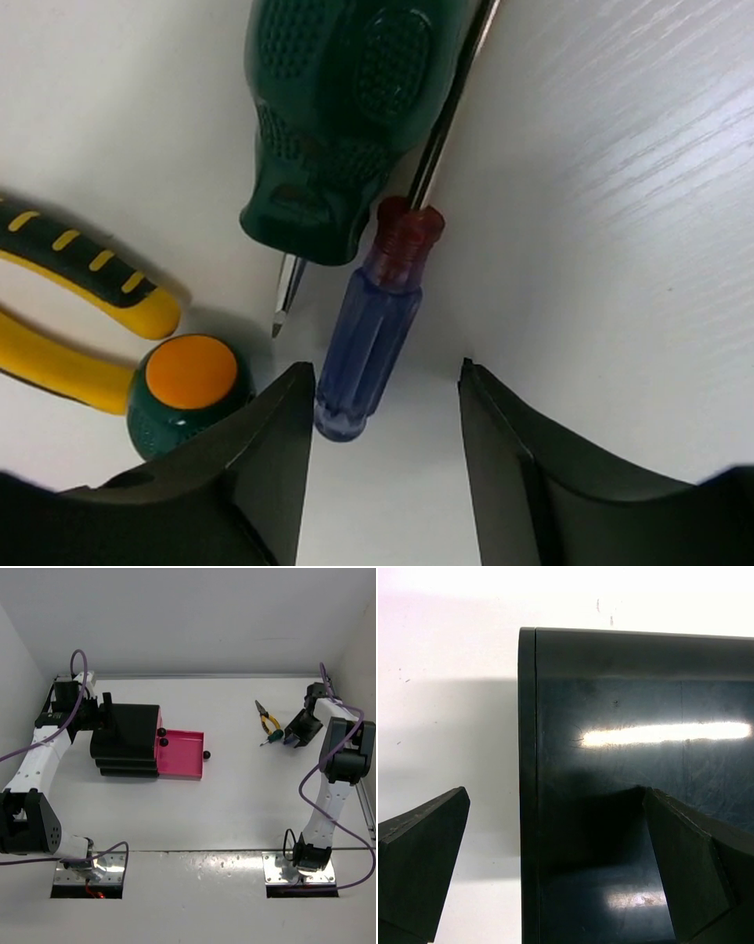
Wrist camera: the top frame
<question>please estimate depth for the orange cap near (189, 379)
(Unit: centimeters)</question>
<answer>13.6 cm.</answer>
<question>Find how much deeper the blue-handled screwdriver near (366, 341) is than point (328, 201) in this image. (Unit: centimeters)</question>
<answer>2.7 cm.</answer>
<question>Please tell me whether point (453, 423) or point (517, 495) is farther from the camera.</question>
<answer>Point (453, 423).</answer>
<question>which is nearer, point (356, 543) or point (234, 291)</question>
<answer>Point (234, 291).</answer>
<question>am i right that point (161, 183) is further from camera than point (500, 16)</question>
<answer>Yes.</answer>
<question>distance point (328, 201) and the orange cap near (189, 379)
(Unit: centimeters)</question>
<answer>6.3 cm.</answer>
